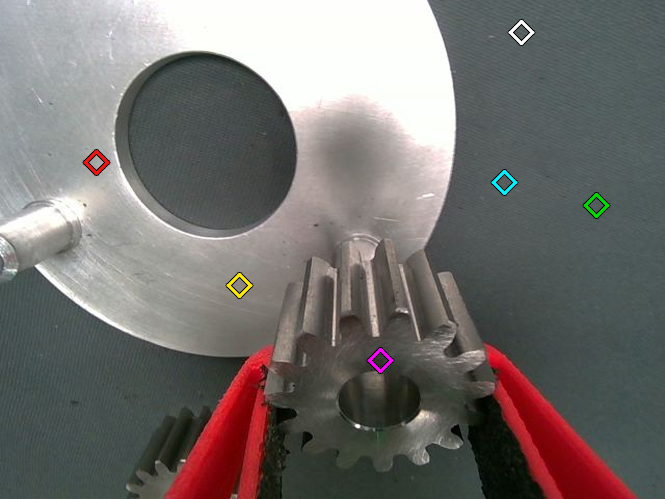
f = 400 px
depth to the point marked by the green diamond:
118 mm
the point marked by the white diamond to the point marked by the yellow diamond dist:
102 mm
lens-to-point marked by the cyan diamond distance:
115 mm
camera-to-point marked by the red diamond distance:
105 mm
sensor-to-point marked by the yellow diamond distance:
120 mm
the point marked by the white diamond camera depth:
100 mm
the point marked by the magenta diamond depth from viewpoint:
71 mm
